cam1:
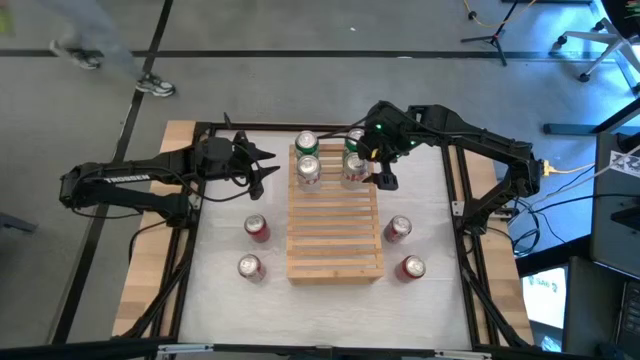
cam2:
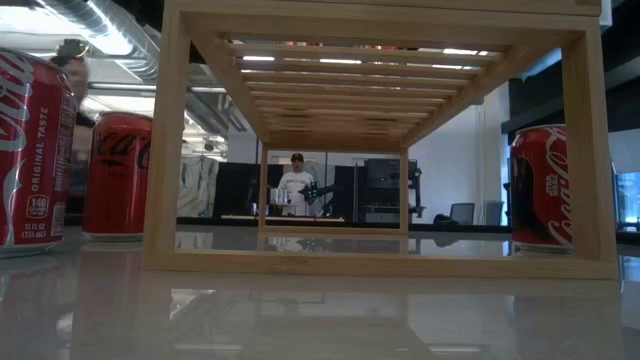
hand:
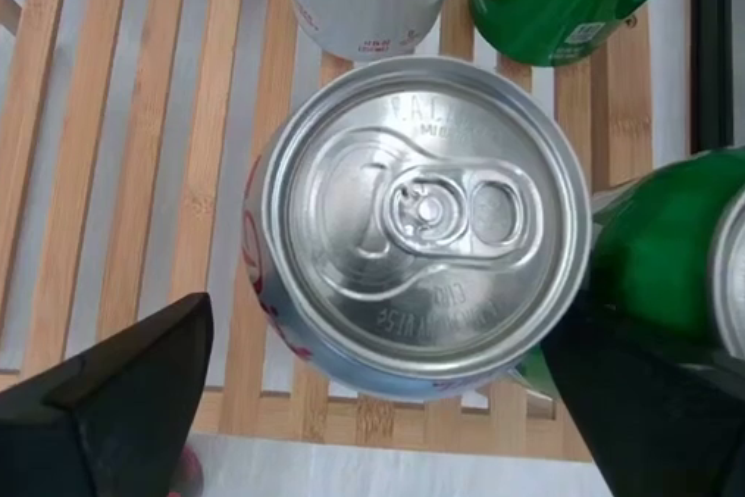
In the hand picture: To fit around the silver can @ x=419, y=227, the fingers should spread 63 mm.
